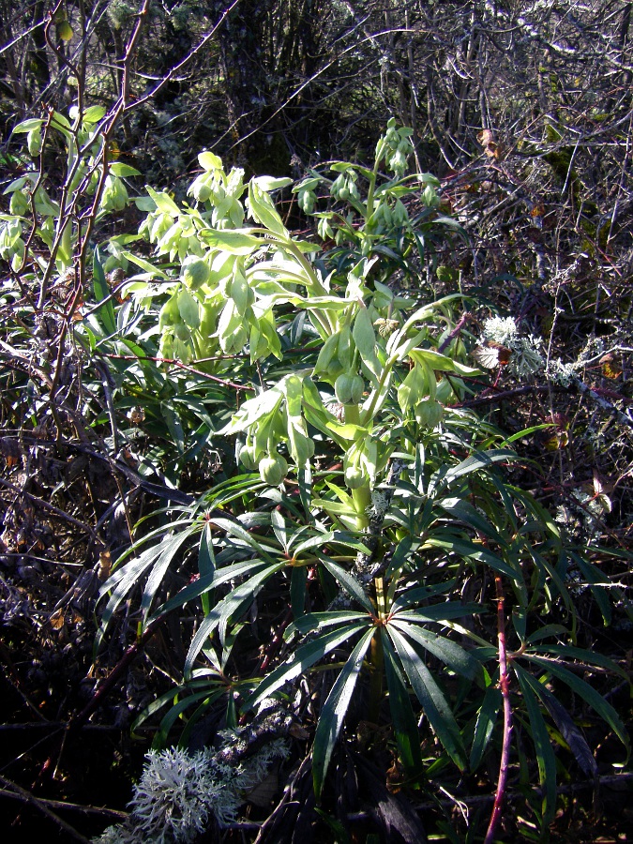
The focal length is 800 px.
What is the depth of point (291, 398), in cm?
51.4
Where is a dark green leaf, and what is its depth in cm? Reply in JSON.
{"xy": [337, 712], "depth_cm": 52.9}
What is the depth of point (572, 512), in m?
0.754
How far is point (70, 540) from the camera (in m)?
0.737
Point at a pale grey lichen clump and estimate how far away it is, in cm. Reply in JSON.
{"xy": [517, 345], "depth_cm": 70.0}
